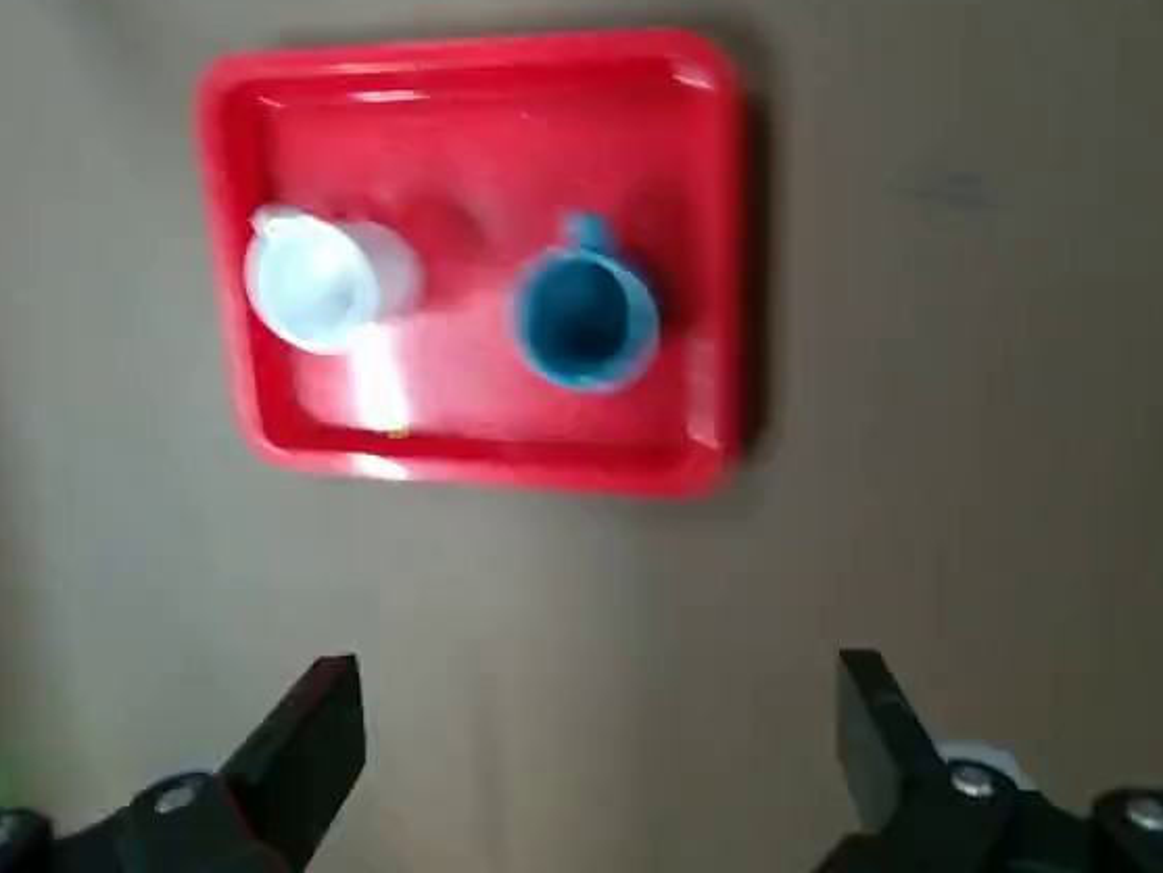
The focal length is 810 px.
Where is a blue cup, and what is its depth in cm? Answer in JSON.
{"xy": [589, 320], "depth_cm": 49.1}
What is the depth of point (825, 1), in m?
0.429
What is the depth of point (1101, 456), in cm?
45.6
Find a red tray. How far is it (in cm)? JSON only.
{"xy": [460, 143], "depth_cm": 49.0}
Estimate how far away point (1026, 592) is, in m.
0.484
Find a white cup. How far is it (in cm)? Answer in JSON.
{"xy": [320, 278], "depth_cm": 48.1}
